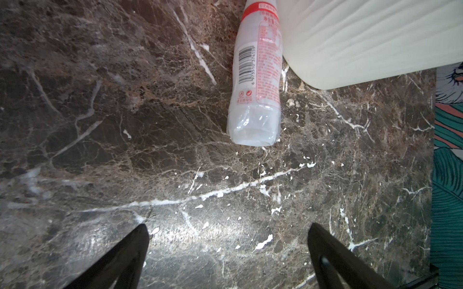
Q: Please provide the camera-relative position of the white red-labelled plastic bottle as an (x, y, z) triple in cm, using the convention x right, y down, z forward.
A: (2.5, -2.6, 15.1)
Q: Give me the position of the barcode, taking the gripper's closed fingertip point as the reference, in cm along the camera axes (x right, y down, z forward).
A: (2.0, -13.2, 7.0)
